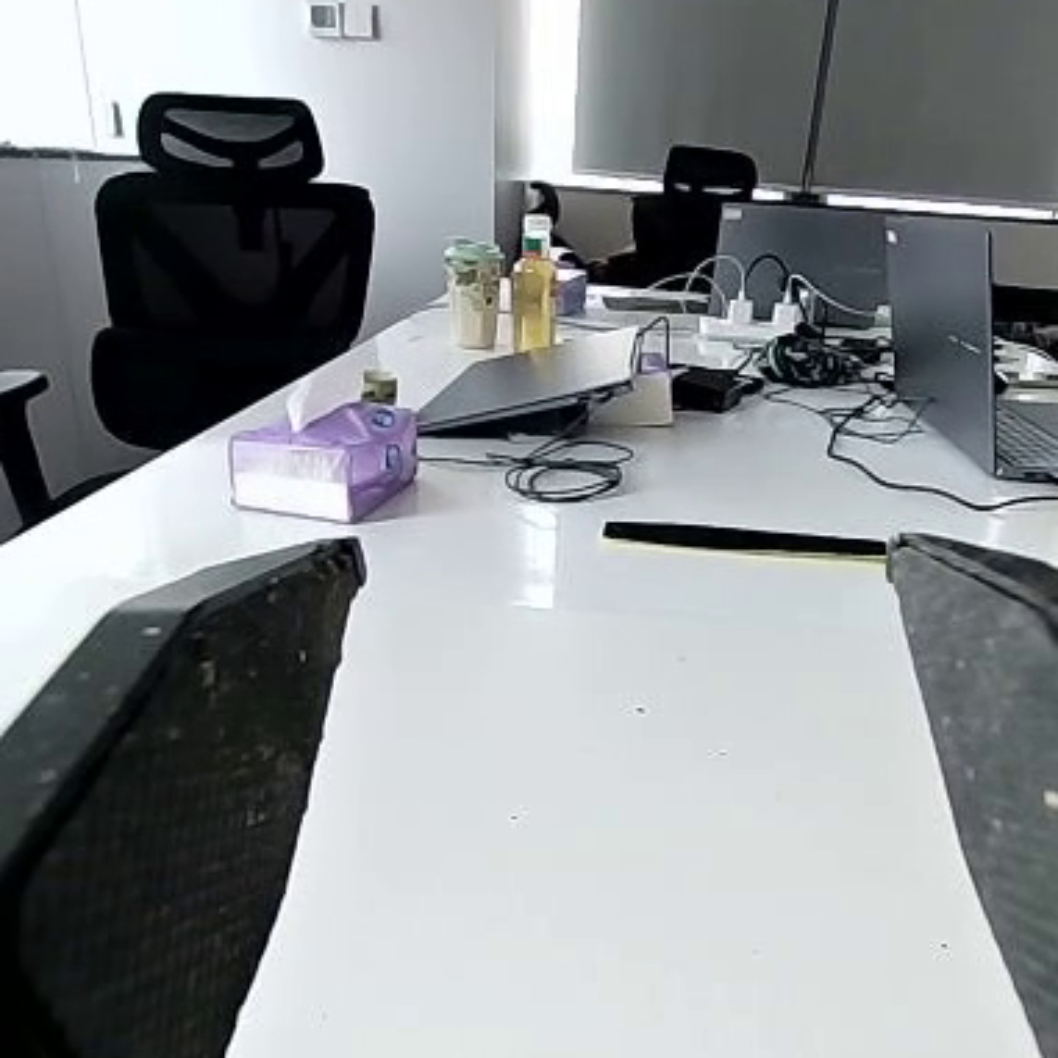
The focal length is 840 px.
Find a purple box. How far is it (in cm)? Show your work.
Location: (348, 462)
Edge pixels: (231, 462), (415, 462)
Span in pixels = 415 - 231 = 184 px
Physical span ~ 13.4 cm
Depth = focal length * physical span / span in pixels = 840 * 13.4 / 184 = 61.2 cm
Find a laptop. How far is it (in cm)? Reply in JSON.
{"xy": [948, 340], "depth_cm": 88.1}
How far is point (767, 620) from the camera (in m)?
0.521
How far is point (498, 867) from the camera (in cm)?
32.2
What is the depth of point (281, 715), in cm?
8.0
